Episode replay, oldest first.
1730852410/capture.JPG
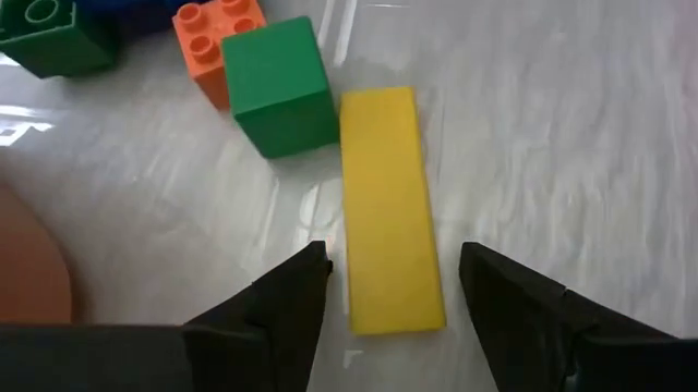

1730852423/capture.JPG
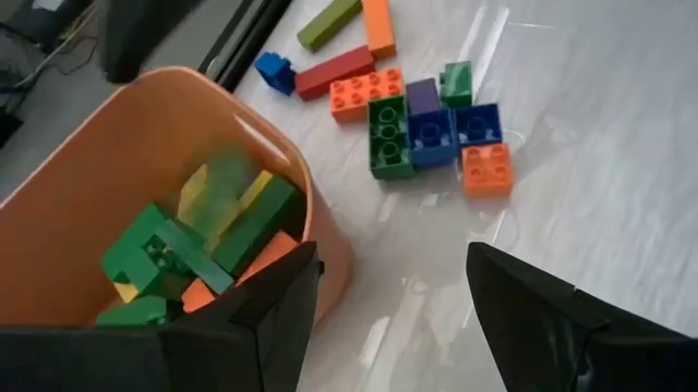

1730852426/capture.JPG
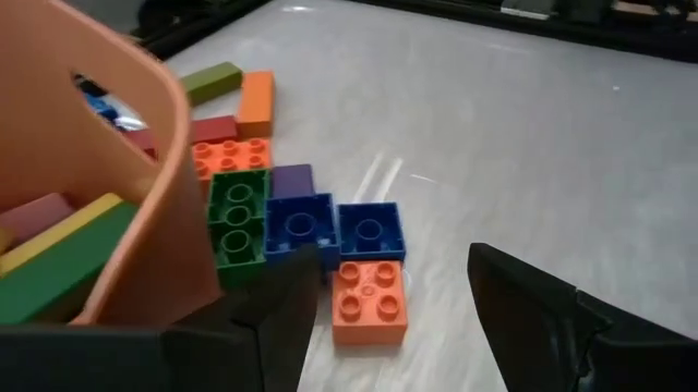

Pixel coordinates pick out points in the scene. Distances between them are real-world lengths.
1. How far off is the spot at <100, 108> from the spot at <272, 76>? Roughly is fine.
13 centimeters
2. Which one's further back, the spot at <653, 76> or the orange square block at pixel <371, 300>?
the spot at <653, 76>
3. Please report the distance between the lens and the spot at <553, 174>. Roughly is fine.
24 centimeters
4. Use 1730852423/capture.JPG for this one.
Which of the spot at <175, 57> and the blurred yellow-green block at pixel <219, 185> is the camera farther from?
the spot at <175, 57>
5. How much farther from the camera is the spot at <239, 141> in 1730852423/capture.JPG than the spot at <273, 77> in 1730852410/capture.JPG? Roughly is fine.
15 centimeters
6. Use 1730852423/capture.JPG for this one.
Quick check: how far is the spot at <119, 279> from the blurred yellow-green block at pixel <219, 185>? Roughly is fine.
10 centimeters
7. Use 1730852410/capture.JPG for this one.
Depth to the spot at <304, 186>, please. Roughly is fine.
13 centimeters
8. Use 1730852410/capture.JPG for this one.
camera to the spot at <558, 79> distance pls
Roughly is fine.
13 centimeters
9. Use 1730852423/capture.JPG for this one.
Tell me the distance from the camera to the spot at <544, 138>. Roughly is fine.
26 centimeters
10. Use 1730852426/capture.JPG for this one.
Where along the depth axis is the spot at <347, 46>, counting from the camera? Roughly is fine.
37 centimeters
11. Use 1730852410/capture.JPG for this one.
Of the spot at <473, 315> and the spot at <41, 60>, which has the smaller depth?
the spot at <473, 315>
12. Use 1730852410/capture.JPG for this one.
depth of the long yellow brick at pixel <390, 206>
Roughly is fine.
11 centimeters
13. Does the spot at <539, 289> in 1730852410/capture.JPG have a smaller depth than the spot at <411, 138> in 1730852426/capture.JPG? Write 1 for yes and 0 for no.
1
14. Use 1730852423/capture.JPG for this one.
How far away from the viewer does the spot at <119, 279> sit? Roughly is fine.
26 centimeters
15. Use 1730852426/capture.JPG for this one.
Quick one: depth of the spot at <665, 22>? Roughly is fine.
37 centimeters
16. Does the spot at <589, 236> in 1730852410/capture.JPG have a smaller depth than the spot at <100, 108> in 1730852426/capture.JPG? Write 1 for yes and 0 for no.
1
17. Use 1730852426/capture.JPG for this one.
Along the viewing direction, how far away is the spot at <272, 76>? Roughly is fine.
29 centimeters
